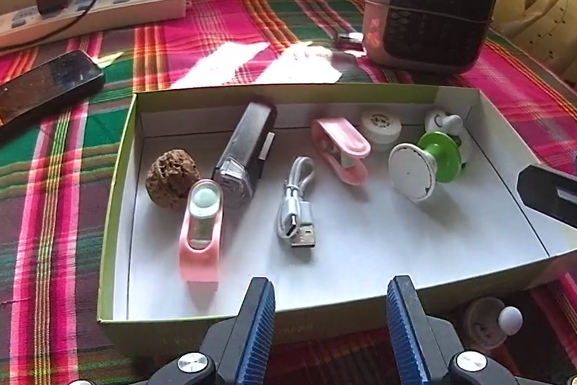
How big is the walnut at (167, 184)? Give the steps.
Physical size: about 3.0 cm
Endpoints: (156, 205), (186, 151)
Size in pixels = sqrt((186 - 156)^2 + (205 - 151)^2) = 62 px
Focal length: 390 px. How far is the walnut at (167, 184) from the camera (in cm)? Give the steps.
Depth = focal length * physical size / size in pixels = 390 * 3.0 / 62 = 18.9 cm
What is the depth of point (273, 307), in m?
0.112
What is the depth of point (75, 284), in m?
0.153
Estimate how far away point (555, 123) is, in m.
0.333
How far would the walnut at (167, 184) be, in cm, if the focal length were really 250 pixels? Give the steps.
Depth = focal length * physical size / size in pixels = 250 * 3.0 / 62 = 12.1 cm
